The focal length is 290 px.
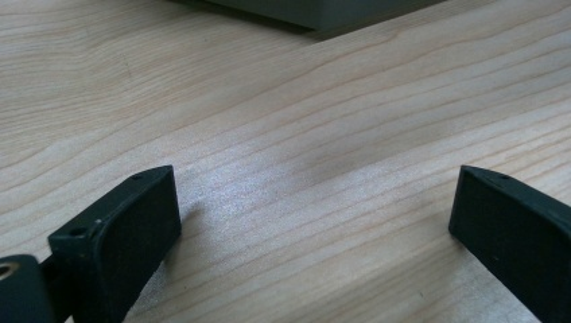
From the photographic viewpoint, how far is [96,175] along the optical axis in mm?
132

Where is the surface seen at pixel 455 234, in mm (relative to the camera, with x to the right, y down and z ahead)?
(65, 28, 111)

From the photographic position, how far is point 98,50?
0.169 metres

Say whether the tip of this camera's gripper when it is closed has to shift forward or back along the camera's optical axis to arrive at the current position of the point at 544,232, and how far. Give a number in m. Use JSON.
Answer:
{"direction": "back", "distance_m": 0.050}

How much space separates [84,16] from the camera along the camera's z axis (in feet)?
0.602

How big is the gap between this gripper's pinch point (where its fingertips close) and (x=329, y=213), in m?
0.019

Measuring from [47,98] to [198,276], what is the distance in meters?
0.127

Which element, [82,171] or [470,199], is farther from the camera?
[82,171]

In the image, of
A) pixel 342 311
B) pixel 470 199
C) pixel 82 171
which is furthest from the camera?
pixel 82 171

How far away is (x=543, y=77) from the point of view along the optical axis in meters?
0.157

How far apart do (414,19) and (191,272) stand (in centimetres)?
18.7

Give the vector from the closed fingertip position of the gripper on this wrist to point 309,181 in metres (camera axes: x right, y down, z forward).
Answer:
(0.001, 0.001, 0.016)

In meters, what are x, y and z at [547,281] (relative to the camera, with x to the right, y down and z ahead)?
(0.058, 0.027, 0.065)

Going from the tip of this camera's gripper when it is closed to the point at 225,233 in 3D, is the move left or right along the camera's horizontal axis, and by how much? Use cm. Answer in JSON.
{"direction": "left", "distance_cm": 3.4}

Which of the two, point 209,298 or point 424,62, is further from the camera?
point 424,62

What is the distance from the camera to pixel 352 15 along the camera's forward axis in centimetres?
16.6

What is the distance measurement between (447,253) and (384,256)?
2.5 centimetres

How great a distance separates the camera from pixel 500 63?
16.1cm

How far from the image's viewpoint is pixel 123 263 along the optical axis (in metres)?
0.068

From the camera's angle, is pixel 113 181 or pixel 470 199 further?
pixel 113 181

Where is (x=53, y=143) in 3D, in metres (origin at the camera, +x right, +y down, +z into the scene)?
(-0.112, -0.009, 0.140)

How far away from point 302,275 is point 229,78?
0.107 meters

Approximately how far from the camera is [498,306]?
0.347 feet

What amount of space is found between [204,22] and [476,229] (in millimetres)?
178

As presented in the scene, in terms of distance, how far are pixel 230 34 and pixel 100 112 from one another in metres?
0.085

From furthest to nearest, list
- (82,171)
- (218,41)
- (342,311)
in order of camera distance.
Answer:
(218,41) → (82,171) → (342,311)

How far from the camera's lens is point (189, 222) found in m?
0.121
